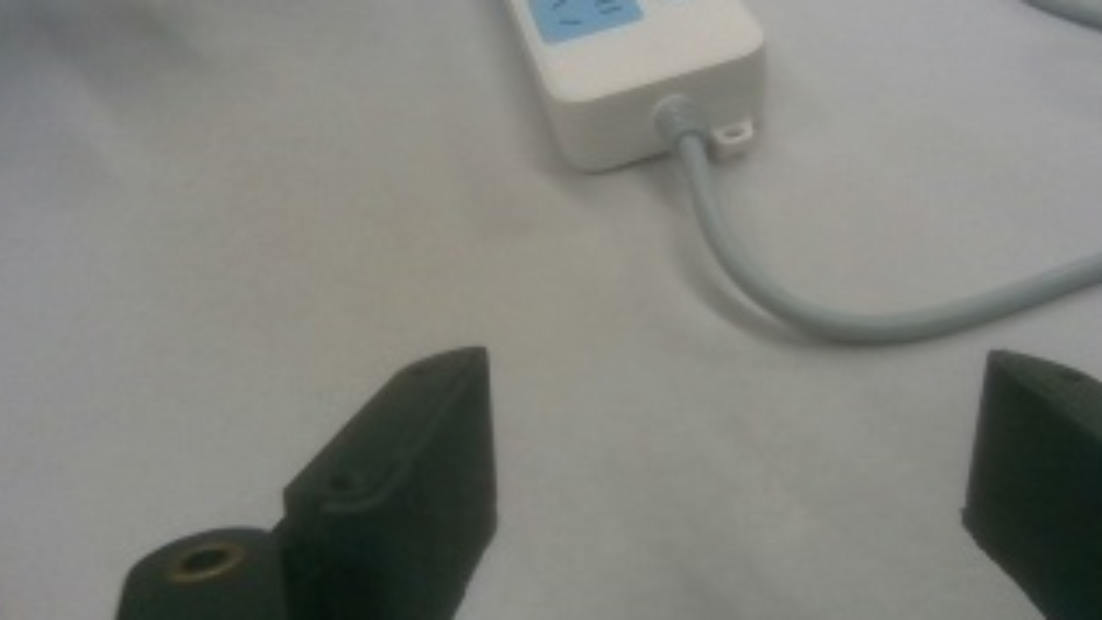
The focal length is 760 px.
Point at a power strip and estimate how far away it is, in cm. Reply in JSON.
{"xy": [641, 33], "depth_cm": 24.3}
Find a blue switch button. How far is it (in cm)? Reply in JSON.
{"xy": [589, 5], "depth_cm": 25.6}
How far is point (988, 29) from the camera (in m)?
0.29
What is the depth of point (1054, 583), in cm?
8.4
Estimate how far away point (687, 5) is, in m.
0.25
